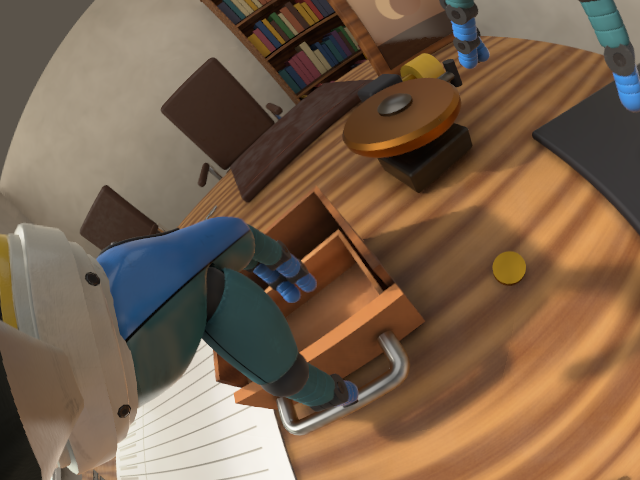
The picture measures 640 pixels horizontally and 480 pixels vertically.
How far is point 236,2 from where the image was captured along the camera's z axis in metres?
1.40

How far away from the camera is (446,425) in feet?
0.53

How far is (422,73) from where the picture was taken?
39.3 cm

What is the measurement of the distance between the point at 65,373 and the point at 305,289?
181mm

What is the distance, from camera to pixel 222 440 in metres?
0.27

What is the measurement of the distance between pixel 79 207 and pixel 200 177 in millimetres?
2342

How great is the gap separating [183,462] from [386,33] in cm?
105.4

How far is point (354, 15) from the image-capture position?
468mm

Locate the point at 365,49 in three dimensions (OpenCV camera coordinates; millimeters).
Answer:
(120, -503, 535)

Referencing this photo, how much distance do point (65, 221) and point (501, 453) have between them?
3.98 m

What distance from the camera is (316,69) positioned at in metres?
1.99

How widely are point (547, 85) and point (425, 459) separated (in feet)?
1.93

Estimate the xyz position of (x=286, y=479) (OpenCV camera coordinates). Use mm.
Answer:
(-38, 269, 194)

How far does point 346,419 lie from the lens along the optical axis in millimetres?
216

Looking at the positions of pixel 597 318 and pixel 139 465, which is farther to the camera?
pixel 139 465

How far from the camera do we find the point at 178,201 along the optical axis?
2639 mm

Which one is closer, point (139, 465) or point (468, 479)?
point (468, 479)

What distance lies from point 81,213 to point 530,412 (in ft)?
12.40

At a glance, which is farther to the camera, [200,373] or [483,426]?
[200,373]

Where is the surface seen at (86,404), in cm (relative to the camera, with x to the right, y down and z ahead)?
(-4.2, 2.9, 2.5)

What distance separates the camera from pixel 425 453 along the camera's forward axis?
0.506ft

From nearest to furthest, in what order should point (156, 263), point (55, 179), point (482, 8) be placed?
point (156, 263), point (482, 8), point (55, 179)

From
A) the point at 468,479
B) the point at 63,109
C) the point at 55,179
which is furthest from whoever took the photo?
the point at 55,179
